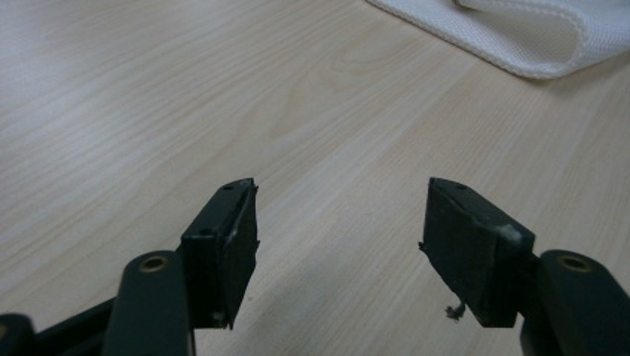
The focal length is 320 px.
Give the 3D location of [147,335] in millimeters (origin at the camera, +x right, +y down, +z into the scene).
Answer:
(-26, 25, 50)

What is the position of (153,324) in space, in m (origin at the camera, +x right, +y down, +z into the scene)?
(-0.026, 0.024, 0.052)

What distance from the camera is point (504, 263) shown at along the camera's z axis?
0.069m

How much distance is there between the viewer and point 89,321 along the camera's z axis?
6.2 cm

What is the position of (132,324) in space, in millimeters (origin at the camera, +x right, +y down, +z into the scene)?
(-30, 24, 52)

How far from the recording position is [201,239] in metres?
0.067

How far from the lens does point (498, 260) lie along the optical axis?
0.069 metres

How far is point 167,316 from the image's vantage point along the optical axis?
0.053 meters

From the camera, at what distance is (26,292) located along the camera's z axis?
0.435 ft

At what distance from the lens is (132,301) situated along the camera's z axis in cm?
5.7

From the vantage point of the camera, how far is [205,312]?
0.232 feet

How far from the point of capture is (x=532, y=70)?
251 mm
